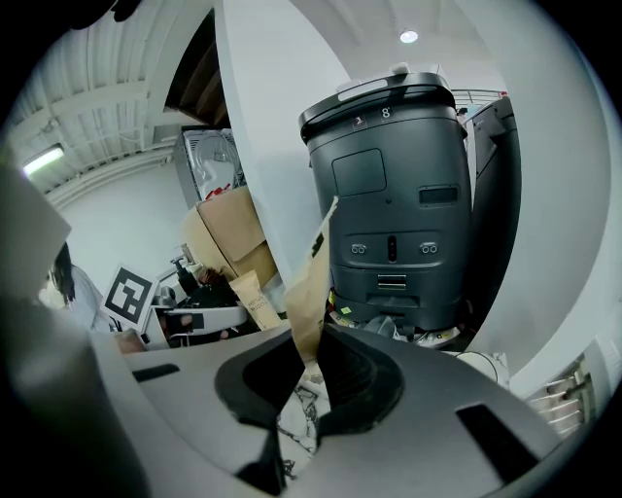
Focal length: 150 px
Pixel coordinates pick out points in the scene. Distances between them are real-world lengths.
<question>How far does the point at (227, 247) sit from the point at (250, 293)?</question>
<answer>Around 0.373 metres.</answer>
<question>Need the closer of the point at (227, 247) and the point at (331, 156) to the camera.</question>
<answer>The point at (331, 156) is in front.</answer>
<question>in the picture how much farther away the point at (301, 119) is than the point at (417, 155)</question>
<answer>Just about 0.063 metres.</answer>
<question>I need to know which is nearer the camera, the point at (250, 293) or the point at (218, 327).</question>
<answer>The point at (218, 327), it seems.</answer>
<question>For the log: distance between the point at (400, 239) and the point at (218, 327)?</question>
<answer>Somewhere around 0.497 metres.</answer>
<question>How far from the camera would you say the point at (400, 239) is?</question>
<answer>About 0.421 metres.</answer>
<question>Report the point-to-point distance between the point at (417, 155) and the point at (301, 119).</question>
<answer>roughly 0.355 metres</answer>
